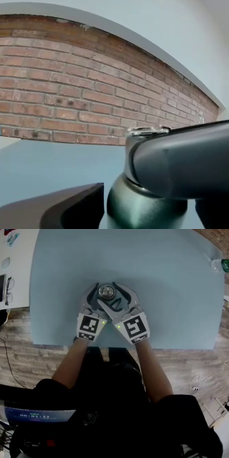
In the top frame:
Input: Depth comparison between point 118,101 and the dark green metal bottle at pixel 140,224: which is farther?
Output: Point 118,101.
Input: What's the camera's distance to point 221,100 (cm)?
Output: 89.0 centimeters.
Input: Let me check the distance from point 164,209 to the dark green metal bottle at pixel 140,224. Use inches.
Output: 1.0 inches.
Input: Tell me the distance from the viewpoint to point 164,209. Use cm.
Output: 5.5 centimeters.
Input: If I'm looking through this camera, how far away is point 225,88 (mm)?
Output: 962 millimeters.
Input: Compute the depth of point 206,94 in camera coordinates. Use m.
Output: 0.887 meters.
